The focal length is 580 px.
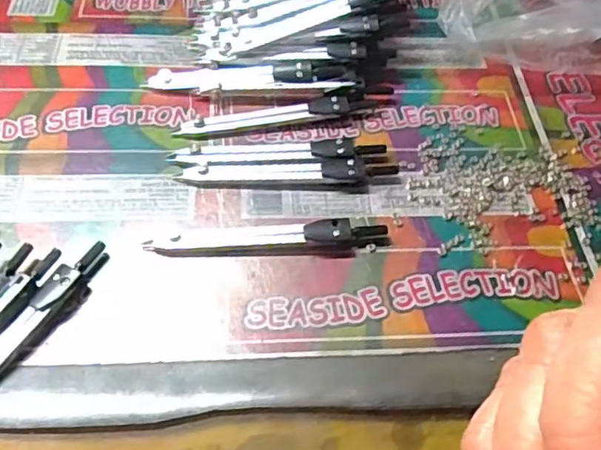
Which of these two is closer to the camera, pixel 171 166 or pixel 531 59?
pixel 171 166

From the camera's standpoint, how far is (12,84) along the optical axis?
0.337 m

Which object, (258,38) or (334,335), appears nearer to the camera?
(334,335)

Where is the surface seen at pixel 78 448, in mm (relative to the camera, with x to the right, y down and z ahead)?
(-86, 87, 226)

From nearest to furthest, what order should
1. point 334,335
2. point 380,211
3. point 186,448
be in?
point 186,448
point 334,335
point 380,211

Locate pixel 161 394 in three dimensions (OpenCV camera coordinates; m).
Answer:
(-0.056, 0.069, 0.237)

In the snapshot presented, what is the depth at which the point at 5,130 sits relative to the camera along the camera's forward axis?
31.9 centimetres

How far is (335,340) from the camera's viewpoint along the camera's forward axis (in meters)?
0.256

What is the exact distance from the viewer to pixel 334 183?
305 millimetres

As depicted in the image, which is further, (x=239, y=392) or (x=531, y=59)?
(x=531, y=59)

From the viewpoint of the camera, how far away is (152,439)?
0.229m

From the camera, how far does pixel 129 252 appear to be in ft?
0.918

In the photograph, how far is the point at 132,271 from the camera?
0.275 metres

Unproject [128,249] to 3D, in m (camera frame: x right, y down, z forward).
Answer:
(-0.083, 0.012, 0.281)

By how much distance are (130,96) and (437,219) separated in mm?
188

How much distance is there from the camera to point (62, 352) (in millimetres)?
251

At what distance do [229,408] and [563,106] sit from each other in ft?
0.879

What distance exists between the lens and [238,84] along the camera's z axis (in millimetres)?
334

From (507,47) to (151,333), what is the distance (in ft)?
0.940

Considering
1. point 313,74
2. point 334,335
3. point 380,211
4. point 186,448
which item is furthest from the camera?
point 313,74

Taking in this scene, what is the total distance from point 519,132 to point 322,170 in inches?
4.87

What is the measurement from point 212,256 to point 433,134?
147mm

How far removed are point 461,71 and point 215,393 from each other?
0.247 meters
